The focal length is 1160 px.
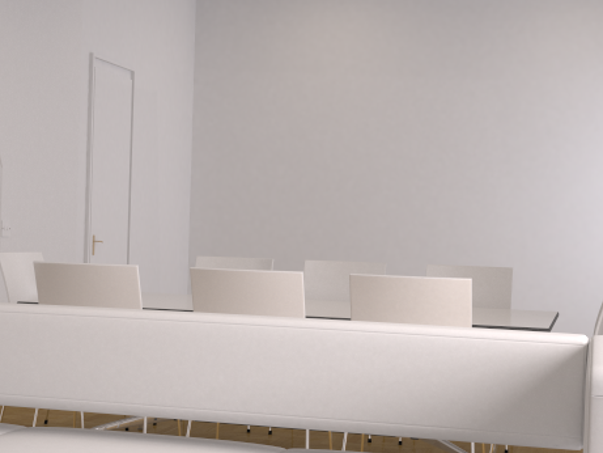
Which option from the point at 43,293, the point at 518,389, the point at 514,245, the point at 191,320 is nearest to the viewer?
the point at 518,389

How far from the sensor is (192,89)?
11.5 meters

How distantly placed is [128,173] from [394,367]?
7339mm

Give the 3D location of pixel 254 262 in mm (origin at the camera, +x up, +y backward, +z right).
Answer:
(-211, -6768, -276)

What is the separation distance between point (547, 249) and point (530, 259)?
0.59 ft

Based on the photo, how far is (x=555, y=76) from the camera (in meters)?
10.6

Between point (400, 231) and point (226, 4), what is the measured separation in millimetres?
2817

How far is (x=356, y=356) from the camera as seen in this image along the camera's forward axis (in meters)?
2.84

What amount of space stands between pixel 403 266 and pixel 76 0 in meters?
4.12

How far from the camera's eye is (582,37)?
10592 millimetres

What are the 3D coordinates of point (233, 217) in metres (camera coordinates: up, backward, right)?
(0.08, -11.38, -0.67)

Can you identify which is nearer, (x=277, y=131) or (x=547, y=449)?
(x=547, y=449)

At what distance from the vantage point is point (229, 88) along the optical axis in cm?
1141

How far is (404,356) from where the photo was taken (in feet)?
9.21

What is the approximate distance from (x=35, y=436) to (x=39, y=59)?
5.37 metres

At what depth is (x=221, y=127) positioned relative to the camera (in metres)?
11.4

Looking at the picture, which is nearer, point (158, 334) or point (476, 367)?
point (476, 367)

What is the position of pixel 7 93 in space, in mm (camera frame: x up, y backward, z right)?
(866, -7531, -1921)

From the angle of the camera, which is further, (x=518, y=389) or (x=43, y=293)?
(x=43, y=293)

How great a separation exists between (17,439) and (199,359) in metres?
0.51

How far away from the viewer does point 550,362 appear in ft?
8.95

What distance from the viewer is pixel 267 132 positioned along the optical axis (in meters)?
11.3

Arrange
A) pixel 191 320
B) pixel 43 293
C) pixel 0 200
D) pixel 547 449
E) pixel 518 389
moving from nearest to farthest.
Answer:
pixel 518 389, pixel 191 320, pixel 43 293, pixel 547 449, pixel 0 200
